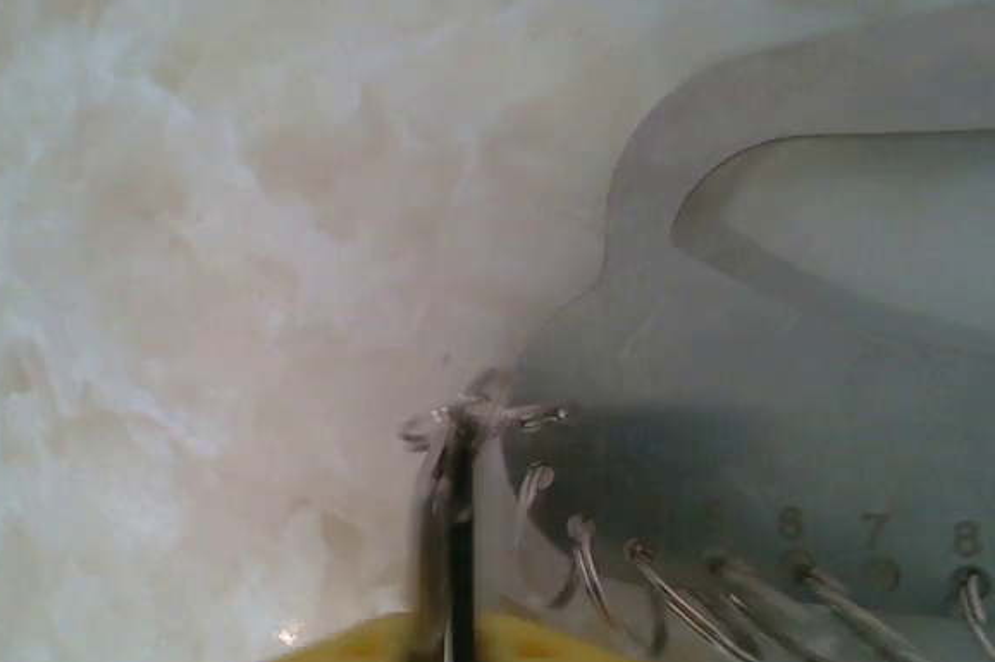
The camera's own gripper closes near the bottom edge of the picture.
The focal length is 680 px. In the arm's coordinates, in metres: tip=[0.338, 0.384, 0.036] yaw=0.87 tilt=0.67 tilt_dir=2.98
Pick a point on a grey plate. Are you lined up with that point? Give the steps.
Grey plate: at (720, 422)
Spot straight below the gripper: (501, 612)
Gap right in the image: about 0.036 m
Gap up in the image: about 0.032 m
Image right, in the arm's axes = (cos(yaw), sin(yaw)) = (cos(0.87), sin(0.87)) = (0.645, 0.764)
Image up, in the arm's axes = (-sin(yaw), cos(yaw)) = (-0.764, 0.645)
Move = gap right * image right + gap up * image up = 0.036 * (0.645, 0.764) + 0.032 * (-0.764, 0.645) = (-0.001, 0.048) m
New position = tip + move = (0.338, 0.384) + (-0.001, 0.048) = (0.337, 0.432) m
Length of the move = sqrt((-0.001)^2 + 0.048^2) = 0.048 m
Lined up (within 0.02 m)? 0.048 >= 0.02, so no
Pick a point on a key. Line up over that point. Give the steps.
Key: at (446, 540)
Spot straight below the gripper: (501, 612)
Gap right in the image: about -0.010 m
Gap up in the image: about 0.012 m
Image right, in the arm's axes = (cos(yaw), sin(yaw)) = (cos(0.87), sin(0.87)) = (0.645, 0.764)
Image up, in the arm's axes = (-sin(yaw), cos(yaw)) = (-0.764, 0.645)
Move = gap right * image right + gap up * image up = -0.010 * (0.645, 0.764) + 0.012 * (-0.764, 0.645) = (-0.016, 0.000) m
New position = tip + move = (0.338, 0.384) + (-0.016, 0.000) = (0.322, 0.384) m
Length of the move = sqrt((-0.016)^2 + 0.000^2) = 0.016 m
Lined up already (within 0.02 m)? 0.016 < 0.02, so yes
